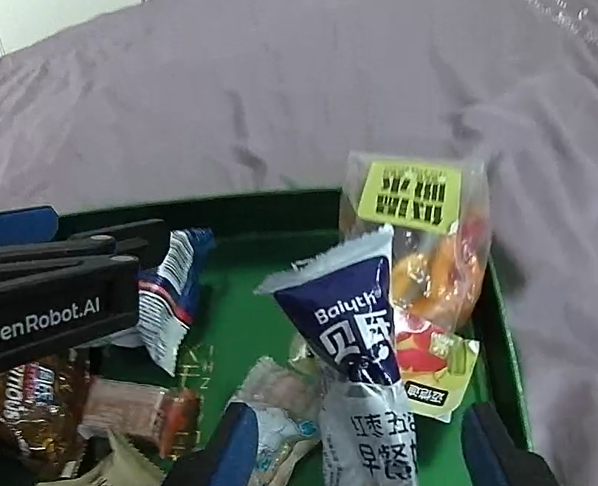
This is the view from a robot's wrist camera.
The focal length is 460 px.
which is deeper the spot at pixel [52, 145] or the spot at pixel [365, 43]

The spot at pixel [365, 43].

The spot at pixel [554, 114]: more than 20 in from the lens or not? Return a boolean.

False

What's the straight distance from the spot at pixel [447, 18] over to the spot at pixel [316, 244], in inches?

About 17.3 in.

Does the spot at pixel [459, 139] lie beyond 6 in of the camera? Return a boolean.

True

